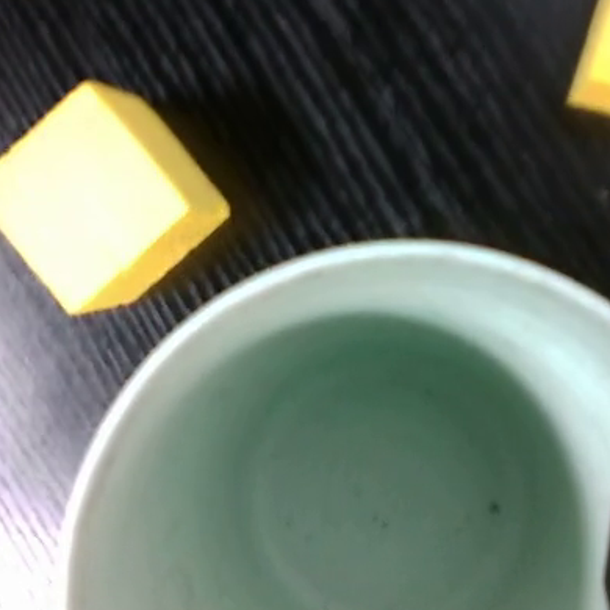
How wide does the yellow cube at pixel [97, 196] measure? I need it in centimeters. 4.5 centimeters.
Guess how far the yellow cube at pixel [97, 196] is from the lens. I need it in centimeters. 20.9 centimeters.
